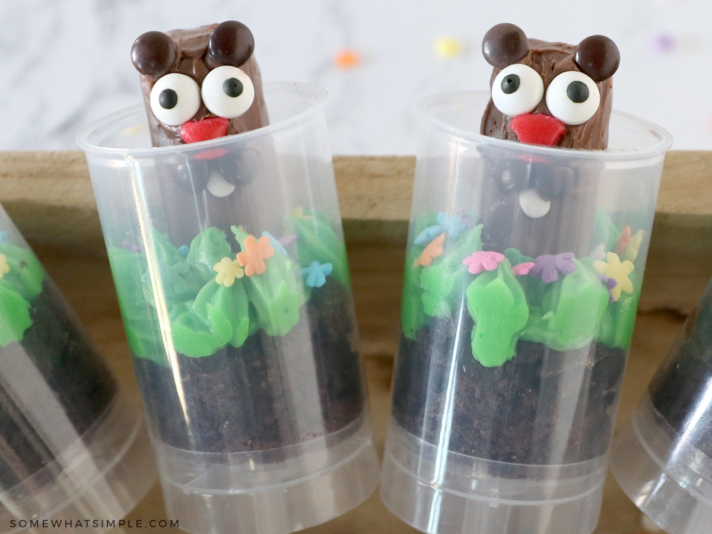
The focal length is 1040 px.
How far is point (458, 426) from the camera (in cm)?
23.9
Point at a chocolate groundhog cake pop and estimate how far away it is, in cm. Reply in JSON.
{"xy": [549, 120], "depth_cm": 22.2}
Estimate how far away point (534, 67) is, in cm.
22.3
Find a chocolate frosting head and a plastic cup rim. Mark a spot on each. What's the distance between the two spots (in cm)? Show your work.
Chocolate frosting head: at (549, 89), depth ≈ 22.1 cm
Plastic cup rim: at (542, 149), depth ≈ 21.7 cm
Offset in the image plane ≈ 1.3 cm
Depth offset = 22.1 - 21.7 = 0.4 cm
Distance = sqrt(offset in the image plane^2 + depth offset^2) = sqrt(1.3^2 + 0.4^2) = 1.4 cm
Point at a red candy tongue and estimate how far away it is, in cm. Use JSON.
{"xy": [537, 129], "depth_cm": 22.2}
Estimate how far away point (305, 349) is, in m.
0.24
